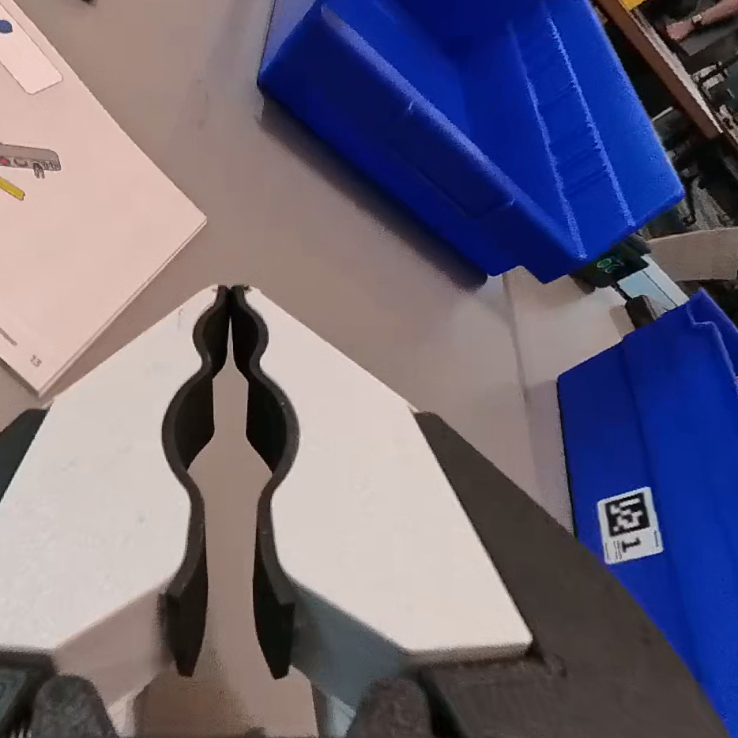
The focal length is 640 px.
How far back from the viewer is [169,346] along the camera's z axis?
0.104 metres

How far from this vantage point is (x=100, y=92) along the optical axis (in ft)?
0.702

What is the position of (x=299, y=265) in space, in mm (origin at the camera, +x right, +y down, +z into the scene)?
(-33, -44, 264)

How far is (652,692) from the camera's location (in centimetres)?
6.9

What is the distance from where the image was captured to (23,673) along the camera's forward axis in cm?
5.6

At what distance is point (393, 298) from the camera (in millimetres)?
310

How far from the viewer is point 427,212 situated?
0.358 meters

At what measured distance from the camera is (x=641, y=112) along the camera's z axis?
410 millimetres

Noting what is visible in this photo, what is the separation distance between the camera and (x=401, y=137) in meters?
0.311

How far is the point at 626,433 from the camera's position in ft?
1.390
